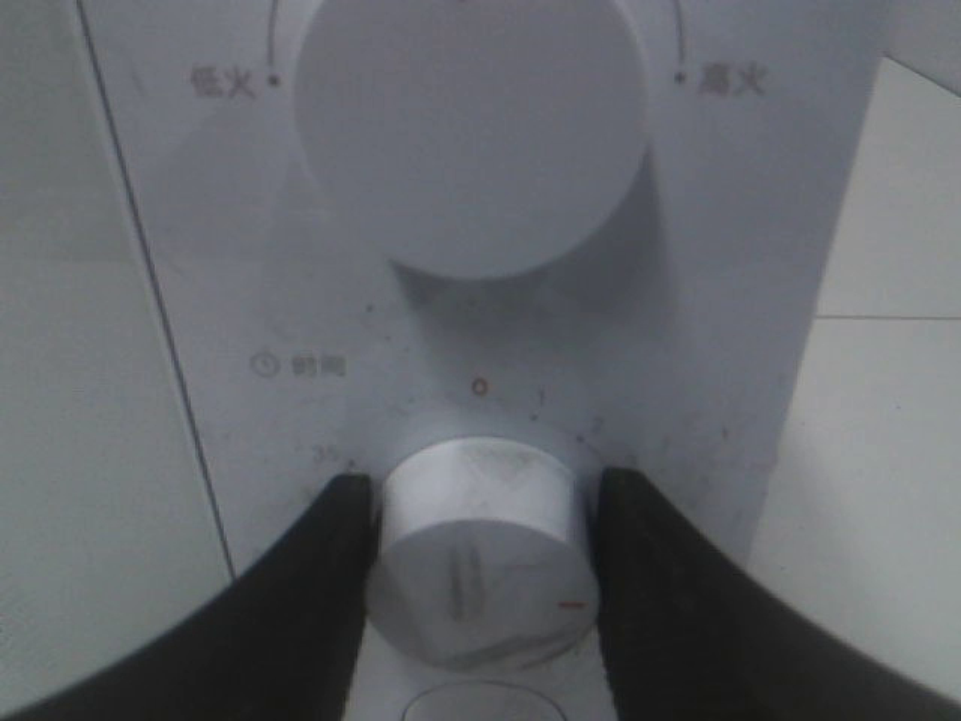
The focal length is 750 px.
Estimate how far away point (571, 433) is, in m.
0.12
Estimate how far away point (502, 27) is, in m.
0.07
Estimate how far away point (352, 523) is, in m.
0.10
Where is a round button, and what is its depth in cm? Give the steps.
Position in the image: (472, 128)
Endpoints: (301, 139), (644, 139)
Apparent size = 644 - 301 = 343 px
Actual size ~ 3.5 cm
Depth = focal length * actual size / apparent size = 750 * 3.5 / 343 = 7.7 cm
